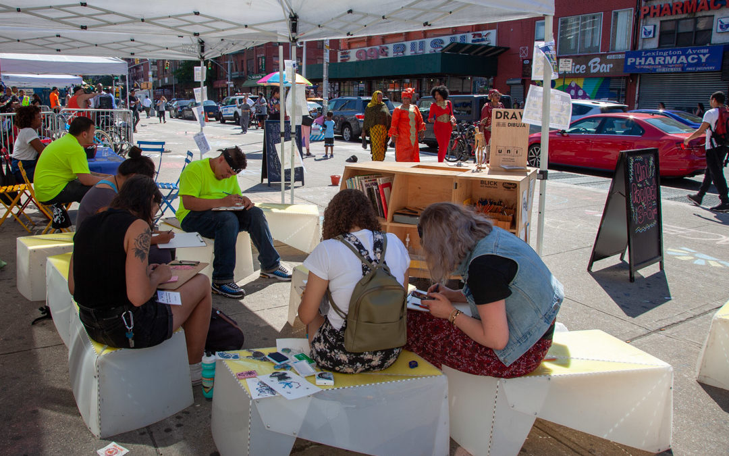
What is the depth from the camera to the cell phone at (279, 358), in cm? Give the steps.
Edges: (268, 353), (287, 362)
True size parallel to the image plane ≈ 10.9 cm
Apparent size = sqrt((287 - 268)^2 + (362 - 353)^2) = 21 px
Focal length ≈ 540 px
Distance from the camera = focal length * true size / apparent size = 540 * 10.9 / 21 = 280.3 cm
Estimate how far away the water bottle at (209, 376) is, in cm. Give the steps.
Edges: (209, 354), (206, 398)
True size parallel to the image plane ≈ 26.4 cm
Apparent size = sqrt((209 - 206)^2 + (398 - 354)^2) = 44 px
Distance from the camera = focal length * true size / apparent size = 540 * 26.4 / 44 = 324.0 cm
